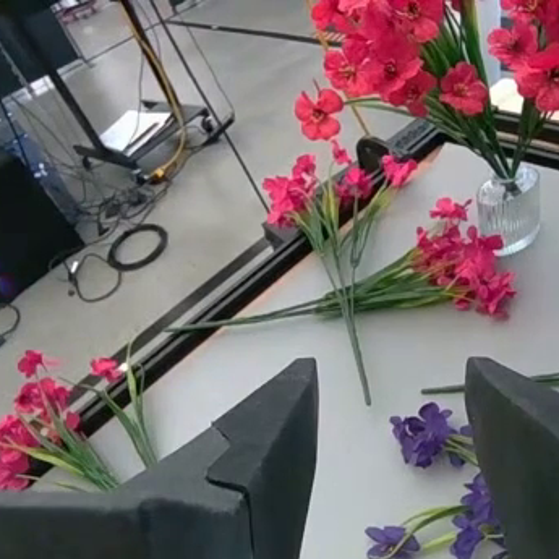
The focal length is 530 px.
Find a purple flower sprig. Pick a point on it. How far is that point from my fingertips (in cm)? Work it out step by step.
Where the fingertips would meet: pixel (391, 388), depth ≈ 11.0 cm
Purple flower sprig: pixel (426, 436), depth ≈ 38.9 cm
Forward = object depth − fingertip depth = 38.9 − 11.0 = 27.9 cm
Right of the fingertips ≈ 5.2 cm
Down from the fingertips ≈ 8.5 cm
Distance = √(forward² + right² + down²) = √(27.9² + 5.2² + 8.5²) = 29.6 cm
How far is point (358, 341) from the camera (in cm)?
49.8
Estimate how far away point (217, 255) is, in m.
2.14
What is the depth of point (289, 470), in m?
0.07
